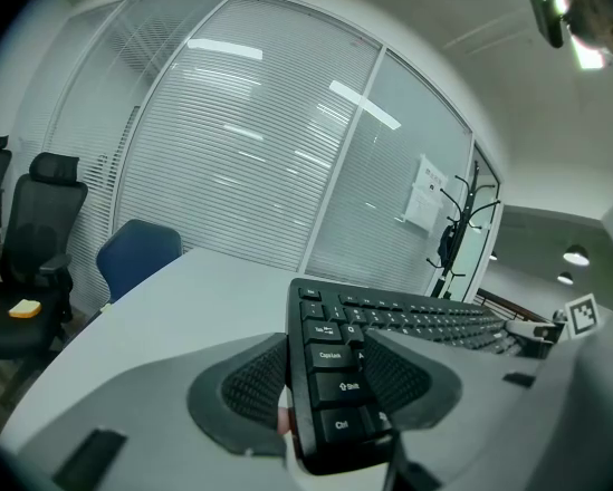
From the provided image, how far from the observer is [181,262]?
52.9 cm

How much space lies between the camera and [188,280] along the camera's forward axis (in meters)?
0.449

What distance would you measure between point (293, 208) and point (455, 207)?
1.248 m

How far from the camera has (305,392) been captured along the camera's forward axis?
88 millimetres

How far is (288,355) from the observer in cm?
10.7

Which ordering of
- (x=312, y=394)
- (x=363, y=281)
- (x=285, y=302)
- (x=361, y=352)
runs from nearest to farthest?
(x=312, y=394) < (x=361, y=352) < (x=285, y=302) < (x=363, y=281)

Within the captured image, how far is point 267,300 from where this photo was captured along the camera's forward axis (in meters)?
0.505

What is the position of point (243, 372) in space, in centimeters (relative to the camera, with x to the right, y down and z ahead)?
(-3.1, 6.0, 6.7)

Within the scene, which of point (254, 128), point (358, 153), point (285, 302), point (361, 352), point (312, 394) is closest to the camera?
point (312, 394)

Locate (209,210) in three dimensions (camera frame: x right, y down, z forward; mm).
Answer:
(-451, -162, 721)

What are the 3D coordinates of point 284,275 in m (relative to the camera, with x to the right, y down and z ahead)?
(-0.103, 0.135, 0.758)

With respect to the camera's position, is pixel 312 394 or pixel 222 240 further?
pixel 222 240

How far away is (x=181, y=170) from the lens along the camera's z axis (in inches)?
25.55

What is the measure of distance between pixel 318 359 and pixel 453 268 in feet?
6.048

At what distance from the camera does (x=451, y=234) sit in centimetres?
82.0

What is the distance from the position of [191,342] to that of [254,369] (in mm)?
291

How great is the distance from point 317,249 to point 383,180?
0.550 metres

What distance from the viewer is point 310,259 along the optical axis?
0.890 meters

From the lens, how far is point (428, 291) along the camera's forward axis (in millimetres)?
1115

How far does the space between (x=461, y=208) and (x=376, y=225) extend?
840 millimetres

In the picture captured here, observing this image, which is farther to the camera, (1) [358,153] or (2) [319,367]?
(1) [358,153]

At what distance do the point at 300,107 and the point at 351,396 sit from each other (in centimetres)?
98.6

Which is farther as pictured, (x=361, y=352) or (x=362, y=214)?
(x=362, y=214)
